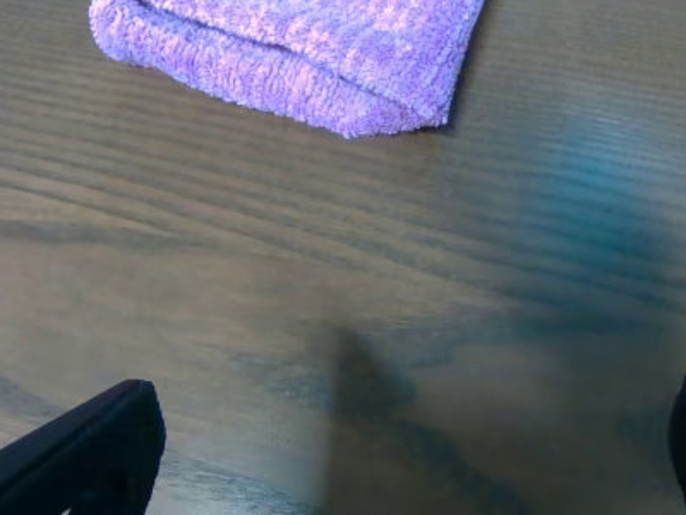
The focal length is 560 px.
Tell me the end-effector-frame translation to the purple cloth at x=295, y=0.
Looks like 0.042 meters to the left, 0.049 meters up and 0.156 meters forward.
